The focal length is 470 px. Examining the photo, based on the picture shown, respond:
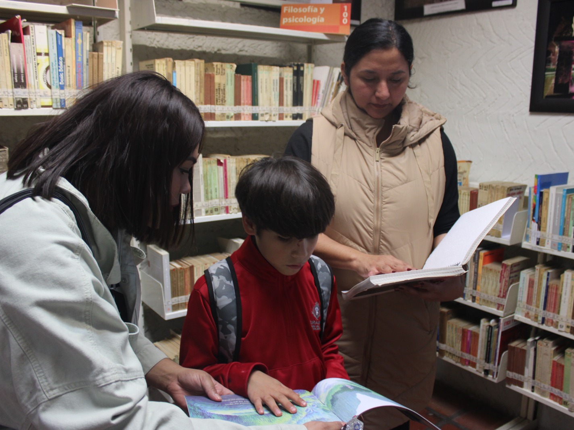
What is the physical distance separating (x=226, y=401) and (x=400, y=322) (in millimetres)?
765

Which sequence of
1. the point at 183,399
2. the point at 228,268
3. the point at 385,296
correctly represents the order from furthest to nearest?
the point at 385,296 → the point at 228,268 → the point at 183,399

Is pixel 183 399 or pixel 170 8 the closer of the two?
pixel 183 399

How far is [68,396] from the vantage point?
1.98 ft

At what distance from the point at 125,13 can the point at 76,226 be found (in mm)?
1741

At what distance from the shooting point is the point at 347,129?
58.7 inches

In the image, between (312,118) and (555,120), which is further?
(555,120)

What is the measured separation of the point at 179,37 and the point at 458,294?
6.27 ft

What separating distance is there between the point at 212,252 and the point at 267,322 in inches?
64.7

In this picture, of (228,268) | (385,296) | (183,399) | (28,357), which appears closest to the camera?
(28,357)

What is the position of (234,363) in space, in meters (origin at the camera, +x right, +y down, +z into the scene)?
(-0.11, 0.32, 1.00)

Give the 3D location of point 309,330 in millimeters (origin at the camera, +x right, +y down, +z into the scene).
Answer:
(56, 287, 1156)

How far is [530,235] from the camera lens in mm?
2187

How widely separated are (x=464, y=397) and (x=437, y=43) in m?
2.17

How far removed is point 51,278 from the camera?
0.60 meters

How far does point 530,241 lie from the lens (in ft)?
7.19

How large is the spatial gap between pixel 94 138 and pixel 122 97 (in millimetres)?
81

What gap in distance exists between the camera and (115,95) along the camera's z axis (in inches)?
30.0

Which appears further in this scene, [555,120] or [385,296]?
[555,120]

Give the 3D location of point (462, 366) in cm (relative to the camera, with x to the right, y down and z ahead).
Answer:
(96, 83, 254)

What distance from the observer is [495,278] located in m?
2.35

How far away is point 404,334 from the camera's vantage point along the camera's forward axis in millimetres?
1488

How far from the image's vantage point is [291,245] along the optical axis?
1.07 metres
